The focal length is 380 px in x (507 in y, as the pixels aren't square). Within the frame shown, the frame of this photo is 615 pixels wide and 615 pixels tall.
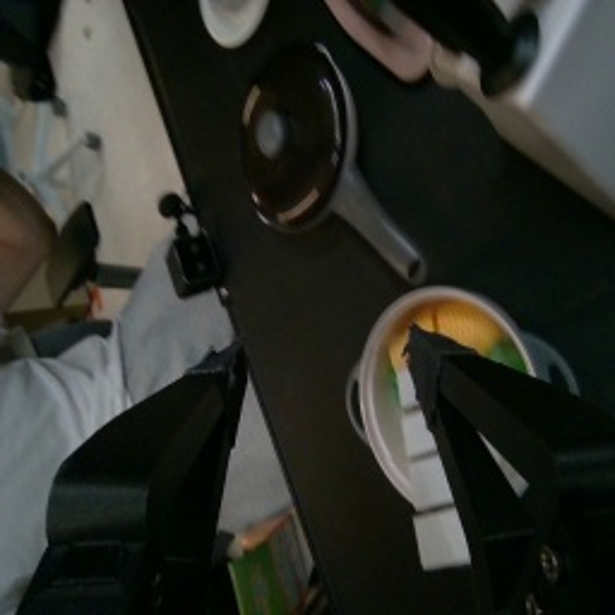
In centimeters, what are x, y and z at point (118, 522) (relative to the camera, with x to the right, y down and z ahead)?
(-3.5, 3.0, 7.0)

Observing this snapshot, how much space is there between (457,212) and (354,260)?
0.09m

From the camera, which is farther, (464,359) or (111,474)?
(464,359)

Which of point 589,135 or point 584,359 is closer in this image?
point 589,135

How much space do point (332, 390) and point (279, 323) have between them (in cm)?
7.6

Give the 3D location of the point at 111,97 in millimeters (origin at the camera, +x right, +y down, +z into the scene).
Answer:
(-844, -666, 1594)

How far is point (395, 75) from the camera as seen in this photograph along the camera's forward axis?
0.974 feet

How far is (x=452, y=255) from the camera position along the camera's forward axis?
0.934 feet

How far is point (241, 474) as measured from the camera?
648 millimetres

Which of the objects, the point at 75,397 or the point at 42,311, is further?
the point at 42,311

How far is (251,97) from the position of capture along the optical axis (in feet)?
1.09

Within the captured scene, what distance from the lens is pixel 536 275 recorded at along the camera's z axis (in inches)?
10.01

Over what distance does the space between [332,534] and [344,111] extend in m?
0.29

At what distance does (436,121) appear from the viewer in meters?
0.28

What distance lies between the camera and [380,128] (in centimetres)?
30.8

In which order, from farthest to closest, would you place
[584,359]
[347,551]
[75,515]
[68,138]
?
1. [68,138]
2. [347,551]
3. [584,359]
4. [75,515]

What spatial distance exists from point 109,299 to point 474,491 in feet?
6.66

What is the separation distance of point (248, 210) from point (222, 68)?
11.9 cm

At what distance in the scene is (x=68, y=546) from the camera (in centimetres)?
7.0

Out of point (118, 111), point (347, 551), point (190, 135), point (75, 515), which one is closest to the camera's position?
point (75, 515)

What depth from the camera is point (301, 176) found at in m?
0.31

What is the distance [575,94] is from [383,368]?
18.2cm

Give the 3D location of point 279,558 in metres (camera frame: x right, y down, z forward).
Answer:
(-0.094, 0.598, 1.183)
